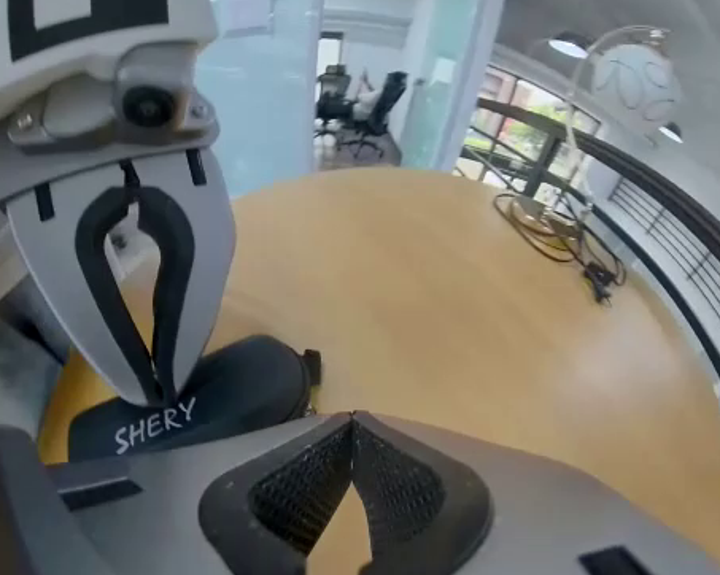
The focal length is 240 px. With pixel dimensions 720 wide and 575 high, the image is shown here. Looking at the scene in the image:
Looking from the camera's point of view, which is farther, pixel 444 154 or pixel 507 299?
pixel 444 154

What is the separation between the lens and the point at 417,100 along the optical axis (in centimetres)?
201.1

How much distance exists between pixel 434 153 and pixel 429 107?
0.49 m

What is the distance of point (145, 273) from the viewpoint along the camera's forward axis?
0.22m

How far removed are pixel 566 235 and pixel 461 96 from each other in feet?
5.18

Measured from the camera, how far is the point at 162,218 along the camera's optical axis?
8.0 centimetres

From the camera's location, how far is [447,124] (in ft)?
4.89

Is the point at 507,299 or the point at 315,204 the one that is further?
the point at 315,204

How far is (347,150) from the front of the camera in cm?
279.5

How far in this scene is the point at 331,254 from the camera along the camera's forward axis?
272mm

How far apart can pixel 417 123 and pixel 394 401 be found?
2560 mm

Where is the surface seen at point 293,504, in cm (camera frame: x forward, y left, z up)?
(5.9, 2.1, -6.9)

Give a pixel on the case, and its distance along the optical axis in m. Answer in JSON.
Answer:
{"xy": [213, 396], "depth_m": 0.104}

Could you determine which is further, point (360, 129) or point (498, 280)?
point (360, 129)

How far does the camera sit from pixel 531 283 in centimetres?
28.1

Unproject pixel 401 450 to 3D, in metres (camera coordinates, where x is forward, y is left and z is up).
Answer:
(0.071, -0.014, -0.055)

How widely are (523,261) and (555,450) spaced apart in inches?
9.96

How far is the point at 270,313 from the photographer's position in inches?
8.20
